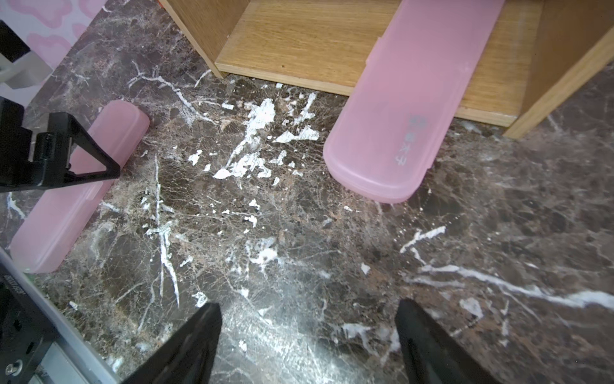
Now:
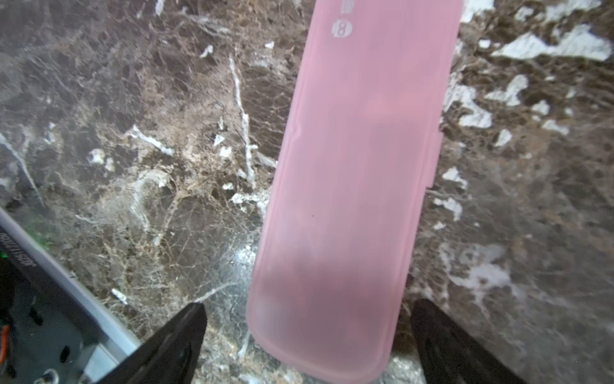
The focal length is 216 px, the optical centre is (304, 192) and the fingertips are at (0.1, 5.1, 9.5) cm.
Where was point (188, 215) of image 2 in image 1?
[122, 246]
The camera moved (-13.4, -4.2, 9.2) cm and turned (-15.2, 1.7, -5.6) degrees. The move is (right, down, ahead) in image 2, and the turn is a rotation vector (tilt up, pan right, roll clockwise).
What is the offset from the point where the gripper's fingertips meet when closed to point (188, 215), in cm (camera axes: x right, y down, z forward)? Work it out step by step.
In image 1: (122, 246)
Lens distortion: small
With the camera's turn undone = (122, 246) rotated by (15.2, -1.7, 5.6) degrees = (113, 170)
Parallax in x = 113 - 188 = -75 px
Pixels from centre = 113 - 304 = -191 px
Depth = (focal length × move right - pixels from centre × move ahead) / parallax = (216 × (-13.4) - (-191) × 9.2) / (-75) = (-2894.4 - (-1757.2)) / (-75) = -1137.2 / (-75) = 15.2 cm
Right of the camera = (x - centre x) × depth / focal length = (188 - 304) × 15.2 / 216 = -8.2 cm
Down from the camera = (y - centre y) × depth / focal length = (215 - 192) × 15.2 / 216 = 1.6 cm
Offset = (right, down, depth) - fingertips = (-8.2, 1.6, 15.2) - (0.1, 5.1, 9.5) = (-8.3, -3.5, 5.7) cm
Between the fingers? no
